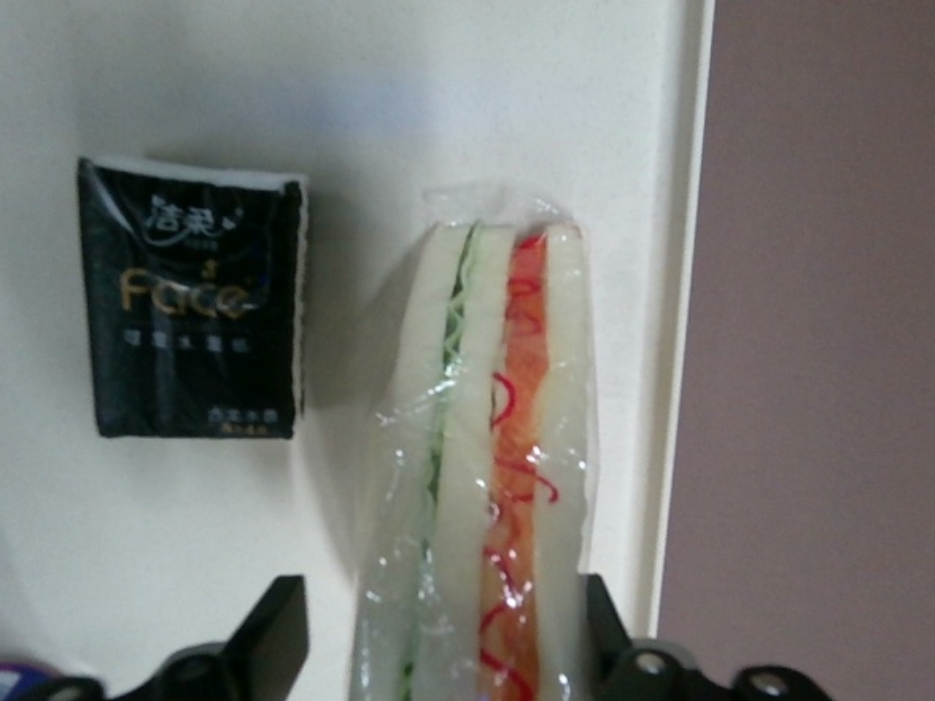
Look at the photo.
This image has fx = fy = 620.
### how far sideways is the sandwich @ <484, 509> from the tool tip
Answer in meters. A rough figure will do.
Roughly 0.01 m right.

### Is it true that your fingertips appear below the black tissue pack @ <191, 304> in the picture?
Yes.

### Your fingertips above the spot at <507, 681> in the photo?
Yes.

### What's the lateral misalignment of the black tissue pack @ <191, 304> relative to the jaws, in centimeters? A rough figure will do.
Something like 7 cm left.

